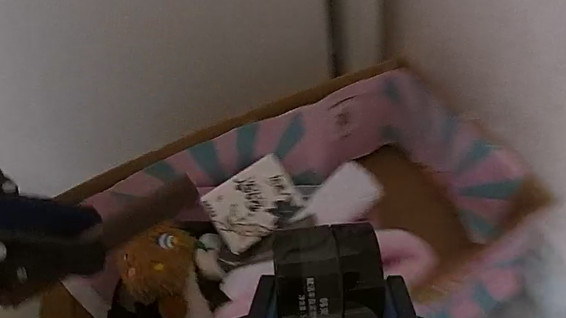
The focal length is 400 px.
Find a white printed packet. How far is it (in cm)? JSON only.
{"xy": [255, 210], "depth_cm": 28.7}
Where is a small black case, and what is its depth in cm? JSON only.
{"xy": [329, 277], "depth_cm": 11.5}
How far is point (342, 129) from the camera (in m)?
0.317
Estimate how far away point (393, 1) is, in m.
0.329
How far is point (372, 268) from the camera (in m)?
0.117
